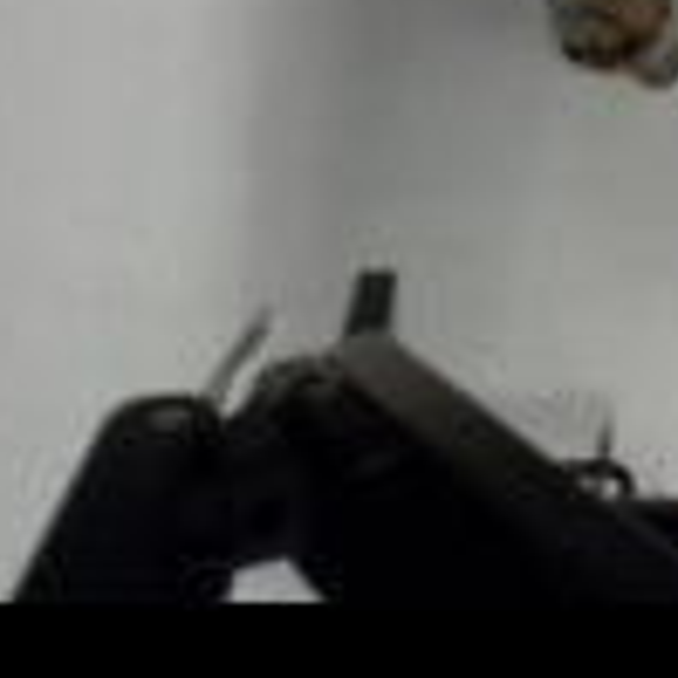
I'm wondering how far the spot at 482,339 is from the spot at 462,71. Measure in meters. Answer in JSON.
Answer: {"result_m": 0.142}
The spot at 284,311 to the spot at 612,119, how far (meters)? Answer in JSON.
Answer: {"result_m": 0.192}
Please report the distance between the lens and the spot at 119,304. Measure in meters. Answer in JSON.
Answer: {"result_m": 0.436}
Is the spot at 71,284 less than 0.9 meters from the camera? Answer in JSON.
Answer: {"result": true}
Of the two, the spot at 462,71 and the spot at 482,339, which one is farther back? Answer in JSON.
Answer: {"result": "spot at 482,339"}
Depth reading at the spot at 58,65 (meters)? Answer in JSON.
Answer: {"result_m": 0.383}
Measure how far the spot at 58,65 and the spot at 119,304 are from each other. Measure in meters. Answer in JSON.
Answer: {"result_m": 0.121}
